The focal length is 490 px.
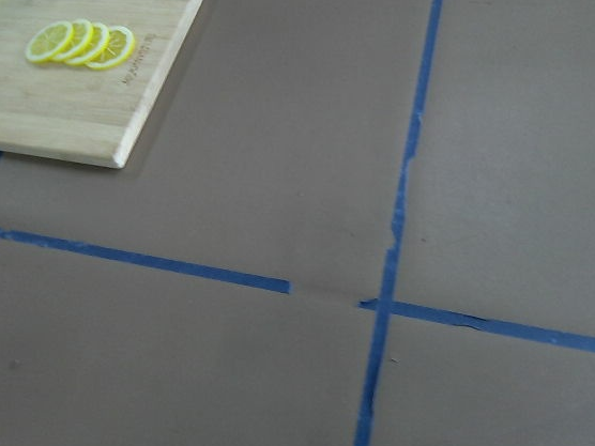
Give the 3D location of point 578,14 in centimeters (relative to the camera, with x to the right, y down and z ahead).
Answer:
(26.2, -19.5, 46.3)

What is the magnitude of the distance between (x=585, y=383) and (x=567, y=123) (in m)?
0.210

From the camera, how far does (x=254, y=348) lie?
1.184ft

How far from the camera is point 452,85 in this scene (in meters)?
0.446

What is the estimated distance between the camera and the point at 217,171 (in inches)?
17.31

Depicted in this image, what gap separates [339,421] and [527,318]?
0.481ft

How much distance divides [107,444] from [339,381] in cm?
16.8

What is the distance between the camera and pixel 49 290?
1.337 ft

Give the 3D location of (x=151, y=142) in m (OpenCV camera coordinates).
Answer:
(-0.138, -0.076, 0.466)

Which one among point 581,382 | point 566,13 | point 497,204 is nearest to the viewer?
point 581,382

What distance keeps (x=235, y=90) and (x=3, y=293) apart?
0.903ft

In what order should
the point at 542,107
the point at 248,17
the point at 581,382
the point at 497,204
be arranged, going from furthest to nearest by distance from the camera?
the point at 248,17
the point at 542,107
the point at 497,204
the point at 581,382

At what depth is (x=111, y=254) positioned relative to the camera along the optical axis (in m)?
0.416

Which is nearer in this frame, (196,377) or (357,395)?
(357,395)

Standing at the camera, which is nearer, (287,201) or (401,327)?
(401,327)

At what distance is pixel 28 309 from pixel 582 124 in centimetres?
47.9

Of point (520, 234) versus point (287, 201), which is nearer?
point (520, 234)

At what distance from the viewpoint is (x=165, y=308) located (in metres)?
0.385

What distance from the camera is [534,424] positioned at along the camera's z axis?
0.313 metres

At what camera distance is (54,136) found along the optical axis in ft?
1.531

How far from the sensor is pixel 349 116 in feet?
1.464

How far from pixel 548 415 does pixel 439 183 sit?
0.596ft

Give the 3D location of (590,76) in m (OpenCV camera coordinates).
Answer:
(0.252, -0.127, 0.428)
